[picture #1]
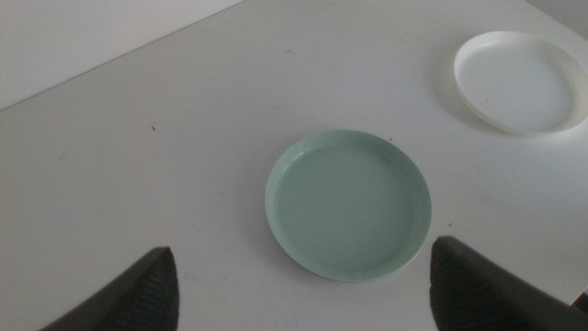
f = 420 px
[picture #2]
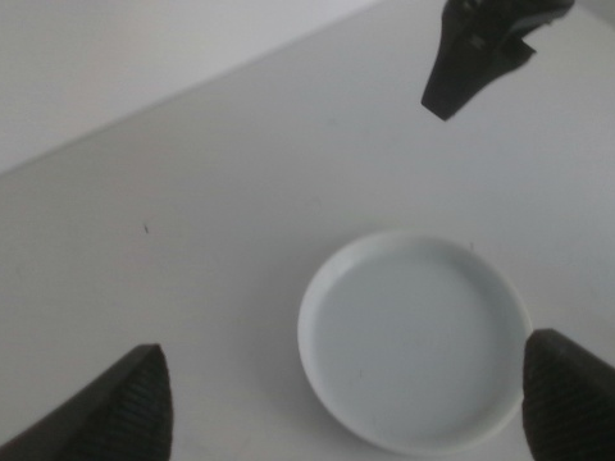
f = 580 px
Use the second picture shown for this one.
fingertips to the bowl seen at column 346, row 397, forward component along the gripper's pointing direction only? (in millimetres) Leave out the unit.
282

